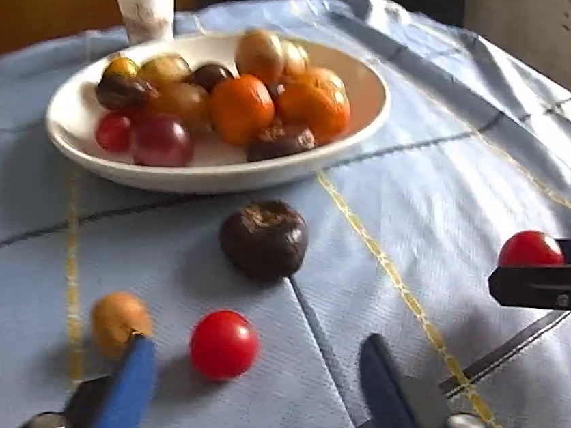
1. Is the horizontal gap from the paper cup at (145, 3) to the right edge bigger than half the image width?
Yes.
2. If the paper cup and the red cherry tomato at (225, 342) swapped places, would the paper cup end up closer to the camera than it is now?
Yes.
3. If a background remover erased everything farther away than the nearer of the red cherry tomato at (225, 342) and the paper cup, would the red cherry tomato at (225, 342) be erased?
No.
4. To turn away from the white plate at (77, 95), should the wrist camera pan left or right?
Right.
